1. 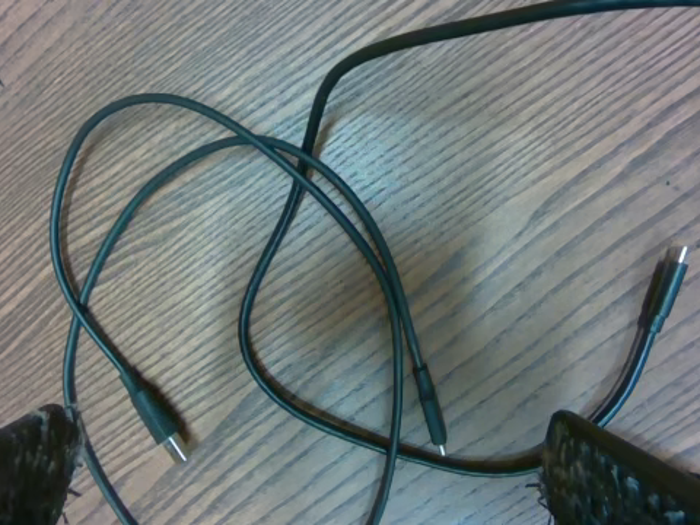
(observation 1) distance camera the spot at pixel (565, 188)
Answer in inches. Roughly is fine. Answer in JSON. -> {"value_in": 8}
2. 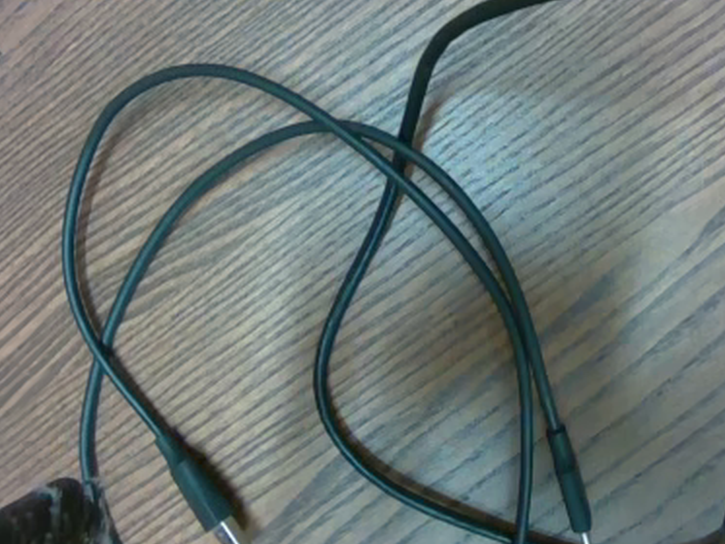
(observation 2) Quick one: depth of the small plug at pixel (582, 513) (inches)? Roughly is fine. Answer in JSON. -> {"value_in": 8}
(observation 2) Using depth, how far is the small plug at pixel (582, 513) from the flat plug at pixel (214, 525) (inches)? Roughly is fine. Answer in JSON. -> {"value_in": 5}
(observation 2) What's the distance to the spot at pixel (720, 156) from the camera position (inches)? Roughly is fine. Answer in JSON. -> {"value_in": 7}
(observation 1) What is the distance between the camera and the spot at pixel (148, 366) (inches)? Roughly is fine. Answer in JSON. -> {"value_in": 9}
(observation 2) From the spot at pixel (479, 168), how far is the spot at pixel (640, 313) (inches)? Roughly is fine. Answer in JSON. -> {"value_in": 3}
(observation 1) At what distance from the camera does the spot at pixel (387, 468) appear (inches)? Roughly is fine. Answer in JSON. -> {"value_in": 8}
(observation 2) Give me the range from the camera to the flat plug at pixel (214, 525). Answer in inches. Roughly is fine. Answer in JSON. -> {"value_in": 9}
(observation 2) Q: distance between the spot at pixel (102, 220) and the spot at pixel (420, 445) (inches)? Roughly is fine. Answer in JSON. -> {"value_in": 5}
